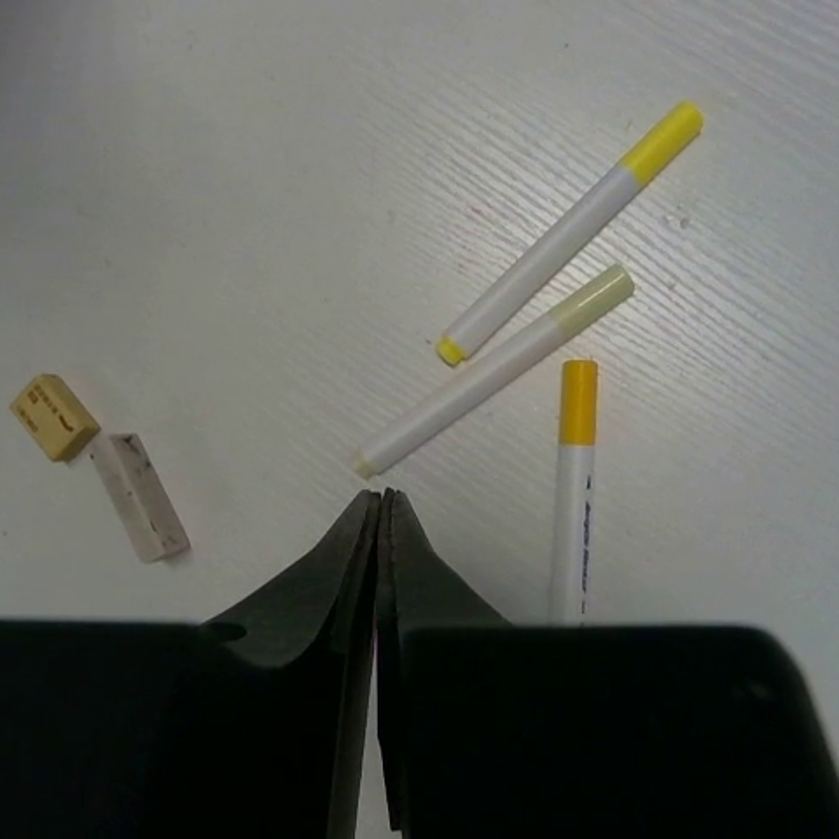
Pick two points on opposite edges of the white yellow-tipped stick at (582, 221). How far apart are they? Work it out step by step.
Real size ≈ 12.3 cm
Edge pixels: (442, 358), (696, 110)
Size in pixels = √((696 − 442)² + (358 − 110)²) = 355 px
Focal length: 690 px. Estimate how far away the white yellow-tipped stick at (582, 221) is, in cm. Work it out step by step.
Depth = focal length × real size ÷ size in pixels = 690 × 12.3 ÷ 355 = 23.9 cm
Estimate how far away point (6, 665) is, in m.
0.032
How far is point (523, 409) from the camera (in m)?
0.256
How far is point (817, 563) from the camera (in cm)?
23.4
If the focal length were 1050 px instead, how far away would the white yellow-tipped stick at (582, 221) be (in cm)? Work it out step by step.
Depth = focal length × real size ÷ size in pixels = 1050 × 12.3 ÷ 355 = 36.4 cm
